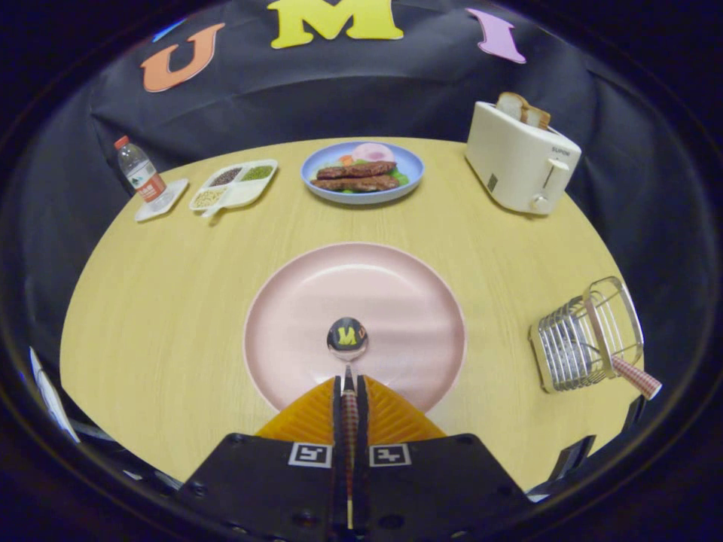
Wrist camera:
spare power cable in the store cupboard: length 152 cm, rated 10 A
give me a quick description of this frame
A gripper with orange fingers holds a spoon over a pink plate on a wooden table, with a toaster, a wire basket, a blue plate of food, a sectioned dish and a bottle around it, and colourful letters on a dark cloth behind.
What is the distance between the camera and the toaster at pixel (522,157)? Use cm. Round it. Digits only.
24
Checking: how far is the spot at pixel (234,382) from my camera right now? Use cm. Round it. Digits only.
19
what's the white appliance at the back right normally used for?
Toasting bread
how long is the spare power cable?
The spare power cable is 152 cm long.
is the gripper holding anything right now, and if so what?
Yes, it's holding a spoon with a patterned handle.
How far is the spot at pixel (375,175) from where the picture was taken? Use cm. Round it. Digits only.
34
